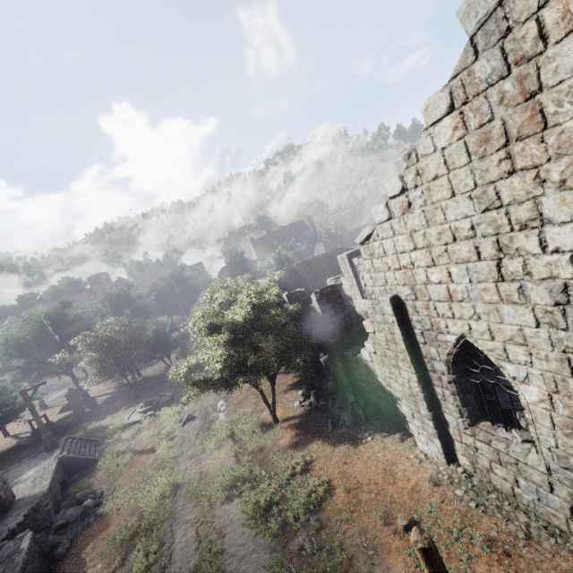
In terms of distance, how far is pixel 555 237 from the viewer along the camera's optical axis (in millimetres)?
4594

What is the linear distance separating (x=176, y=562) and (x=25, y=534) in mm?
7614

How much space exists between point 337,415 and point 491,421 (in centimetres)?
709

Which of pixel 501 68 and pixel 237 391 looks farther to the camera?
pixel 237 391

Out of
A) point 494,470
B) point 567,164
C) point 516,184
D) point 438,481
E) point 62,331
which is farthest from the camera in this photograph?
point 62,331

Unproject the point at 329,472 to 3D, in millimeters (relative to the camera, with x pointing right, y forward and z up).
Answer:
(1662, 10969, -7113)

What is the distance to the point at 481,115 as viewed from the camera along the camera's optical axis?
479 cm

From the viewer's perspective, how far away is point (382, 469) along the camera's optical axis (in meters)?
10.2

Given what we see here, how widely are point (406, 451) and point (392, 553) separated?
11.7 ft

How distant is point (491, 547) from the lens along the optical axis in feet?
22.4

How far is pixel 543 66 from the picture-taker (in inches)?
153

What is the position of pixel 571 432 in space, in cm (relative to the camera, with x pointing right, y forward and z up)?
(558, 561, -287)

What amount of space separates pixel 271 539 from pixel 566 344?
32.4ft

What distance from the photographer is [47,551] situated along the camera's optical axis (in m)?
12.5

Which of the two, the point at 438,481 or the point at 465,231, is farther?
the point at 438,481

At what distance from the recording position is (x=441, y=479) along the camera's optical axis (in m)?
8.97

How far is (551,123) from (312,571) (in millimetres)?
11142

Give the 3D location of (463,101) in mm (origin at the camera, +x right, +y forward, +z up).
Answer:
(3050, 4941, 3189)

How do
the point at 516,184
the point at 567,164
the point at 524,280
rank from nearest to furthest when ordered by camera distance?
1. the point at 567,164
2. the point at 516,184
3. the point at 524,280

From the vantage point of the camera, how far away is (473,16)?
14.1 ft

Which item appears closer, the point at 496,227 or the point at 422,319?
the point at 496,227

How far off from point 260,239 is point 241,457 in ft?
222

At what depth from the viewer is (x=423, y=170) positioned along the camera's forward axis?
20.2 ft
